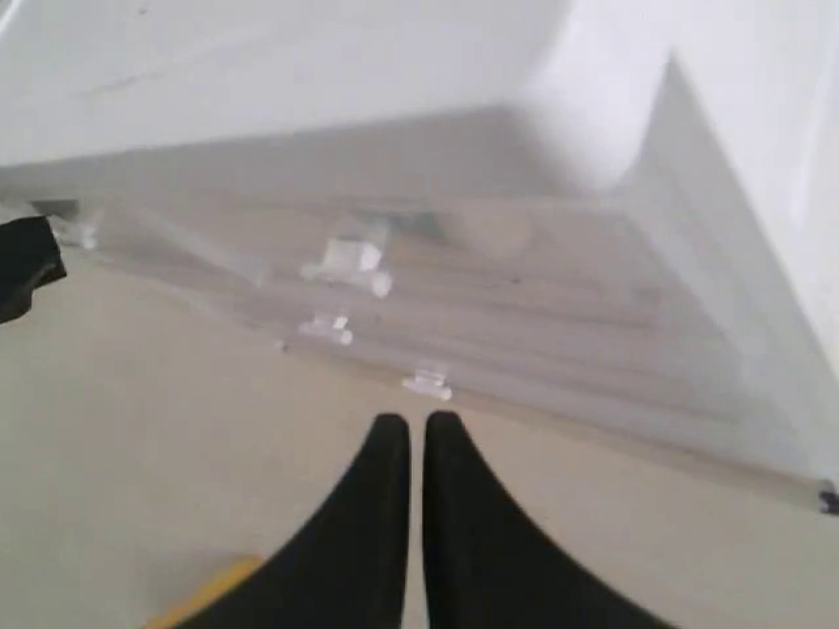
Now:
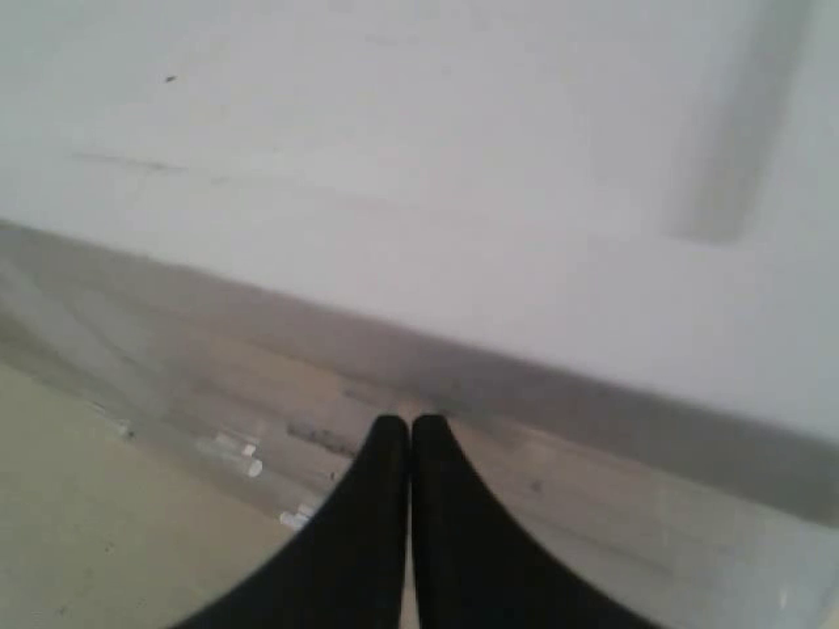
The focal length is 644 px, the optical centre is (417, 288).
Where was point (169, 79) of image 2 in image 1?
[142, 12]
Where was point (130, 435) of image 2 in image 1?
[285, 348]
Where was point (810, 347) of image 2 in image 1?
[480, 43]
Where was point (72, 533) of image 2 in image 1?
[259, 431]
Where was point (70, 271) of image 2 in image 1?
[105, 190]
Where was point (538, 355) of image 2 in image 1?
[319, 125]
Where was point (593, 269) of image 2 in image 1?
[361, 42]
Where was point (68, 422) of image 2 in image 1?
[239, 347]
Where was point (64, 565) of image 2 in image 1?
[259, 456]
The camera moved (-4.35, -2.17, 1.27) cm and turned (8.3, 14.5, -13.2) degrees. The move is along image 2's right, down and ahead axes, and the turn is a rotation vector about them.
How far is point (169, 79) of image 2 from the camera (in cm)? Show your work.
Match in image 1: (142, 12)
Lens distortion: small
With the camera's turn undone = (142, 12) rotated by (-8.3, -14.5, 13.2) degrees = (18, 9)
Shift in x = 18 - 169 = -151 px
Pixels from centre = 18 - 417 = -399 px
Depth = (focal length * move right - pixels from centre * move ahead) / shift = (644 * (-4.35) - (-399) * 1.27) / (-151) = (-2801.4 - (-506.73)) / (-151) = -2294.67 / (-151) = 15.2 cm
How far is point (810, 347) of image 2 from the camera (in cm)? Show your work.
Match in image 1: (480, 43)
Lens distortion: small
With the camera's turn undone = (480, 43) rotated by (-8.3, -14.5, 13.2) degrees = (360, 146)
Shift in x = 360 - 810 = -450 px
Pixels from centre = 360 - 417 = -57 px
Depth = (focal length * move right - pixels from centre * move ahead) / shift = (644 * (-4.35) - (-57) * 1.27) / (-450) = (-2801.4 - (-72.39)) / (-450) = -2729.01 / (-450) = 6.1 cm
